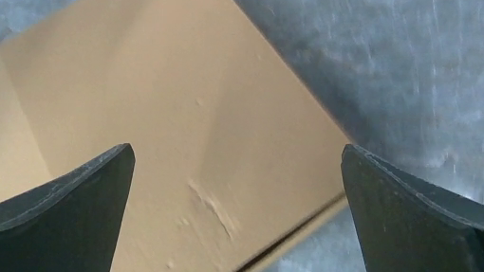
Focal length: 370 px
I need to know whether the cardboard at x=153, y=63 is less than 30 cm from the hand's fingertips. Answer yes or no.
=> yes
